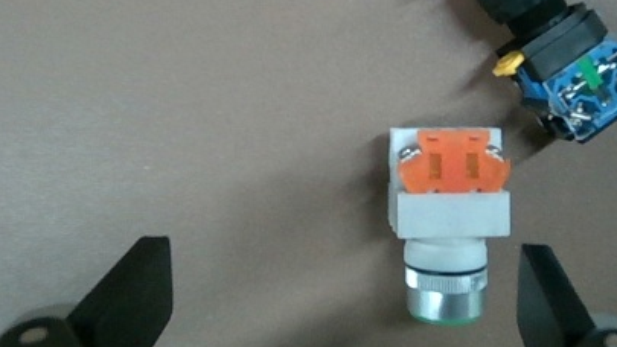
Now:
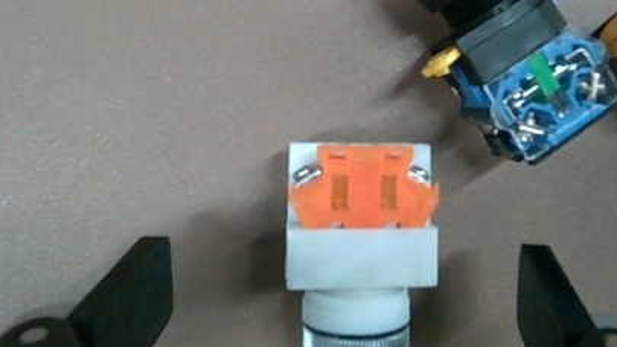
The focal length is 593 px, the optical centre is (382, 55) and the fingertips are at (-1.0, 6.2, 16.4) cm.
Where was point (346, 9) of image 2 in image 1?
[427, 21]
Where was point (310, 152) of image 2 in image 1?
[410, 136]
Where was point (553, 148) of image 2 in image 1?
[598, 130]
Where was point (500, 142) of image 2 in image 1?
[554, 125]
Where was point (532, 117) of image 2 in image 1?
[581, 106]
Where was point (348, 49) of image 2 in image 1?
[430, 53]
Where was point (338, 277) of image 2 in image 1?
[435, 229]
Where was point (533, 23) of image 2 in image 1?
[582, 33]
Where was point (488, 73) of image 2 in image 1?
[546, 73]
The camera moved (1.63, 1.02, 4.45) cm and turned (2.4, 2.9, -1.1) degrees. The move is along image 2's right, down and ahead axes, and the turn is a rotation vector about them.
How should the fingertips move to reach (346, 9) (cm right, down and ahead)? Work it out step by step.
In image 1: (427, 21)
Lens distortion: small
With the camera's turn undone = (427, 21) rotated by (-2.4, -2.9, 1.1) degrees = (397, 47)
Parallax in x = 397 − 346 = 51 px
Pixels from centre = 397 − 382 = 15 px
Depth = (focal length × move right − pixels from centre × move ahead) ÷ parallax = (593 × 1.63 − 15 × 4.45) ÷ 51 = (966.59 − 66.75) ÷ 51 = 899.84 ÷ 51 = 17.6 cm
Right of the camera = (x − centre x) × depth ÷ focal length = (346 − 382) × 17.6 ÷ 593 = -1.1 cm
Down from the camera = (y − centre y) × depth ÷ focal length = (9 − 55) × 17.6 ÷ 593 = -1.4 cm
Offset = (right, down, depth) − fingertips = (-1.1, -1.4, 17.6) − (-1.0, 6.2, 16.4) = (-0.1, -7.6, 1.2) cm
Between the fingers? no
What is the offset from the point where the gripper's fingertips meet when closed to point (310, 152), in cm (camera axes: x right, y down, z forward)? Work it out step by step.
In image 1: (410, 136)
Lens distortion: small
With the camera's turn undone = (410, 136) rotated by (-2.4, -2.9, 1.1) degrees = (378, 162)
Parallax in x = 378 − 310 = 68 px
Pixels from centre = 378 − 382 = -4 px
Depth = (focal length × move right − pixels from centre × move ahead) ÷ parallax = (593 × 1.63 − (-4) × 4.45) ÷ 68 = (966.59 − (-17.8)) ÷ 68 = 984.39 ÷ 68 = 14.5 cm
Right of the camera = (x − centre x) × depth ÷ focal length = (310 − 382) × 14.5 ÷ 593 = -1.8 cm
Down from the camera = (y − centre y) × depth ÷ focal length = (152 − 55) × 14.5 ÷ 593 = 2.4 cm
Offset = (right, down, depth) − fingertips = (-1.8, 2.4, 14.5) − (-1.0, 6.2, 16.4) = (-0.8, -3.8, -1.9) cm
Between the fingers? no
